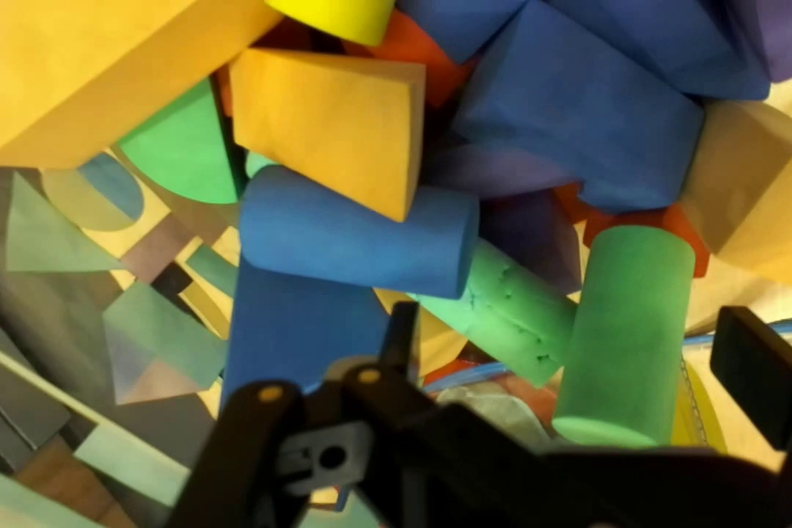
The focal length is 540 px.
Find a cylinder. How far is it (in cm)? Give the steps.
Location: (614, 411)
Opposite edges: (572, 329), (681, 345)
Span in the image = √((681 − 572)² + (345 − 329)²) = 110 px
Actual span ≈ 3.6 cm
Depth = focal length × actual span ÷ span in the image = 540 × 3.6 ÷ 110 = 17.7 cm
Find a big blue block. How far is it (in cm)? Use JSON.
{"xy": [676, 35], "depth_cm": 17.1}
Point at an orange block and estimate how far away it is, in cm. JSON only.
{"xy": [408, 46], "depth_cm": 19.8}
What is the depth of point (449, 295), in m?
0.179
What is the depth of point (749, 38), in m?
0.163
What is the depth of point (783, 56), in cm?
15.7
